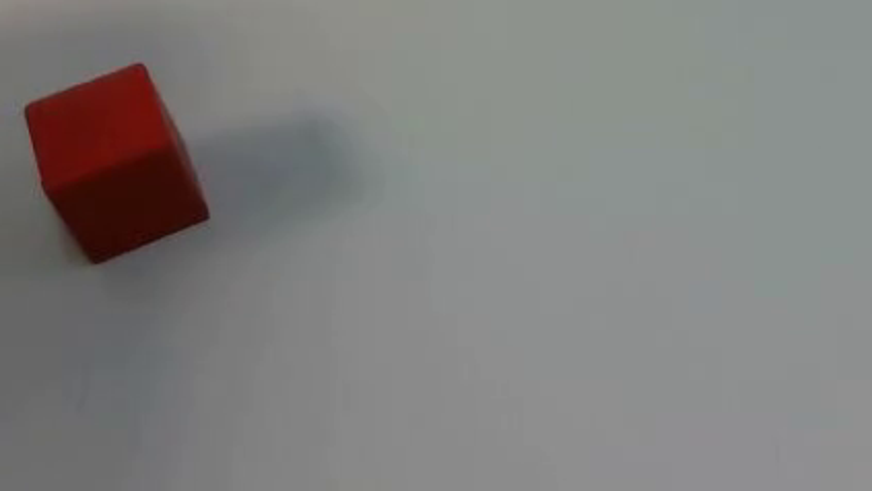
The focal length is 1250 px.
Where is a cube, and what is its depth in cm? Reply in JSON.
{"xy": [118, 161], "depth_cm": 48.0}
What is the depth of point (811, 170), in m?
0.511
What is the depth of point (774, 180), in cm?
50.8
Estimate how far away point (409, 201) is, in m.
0.518
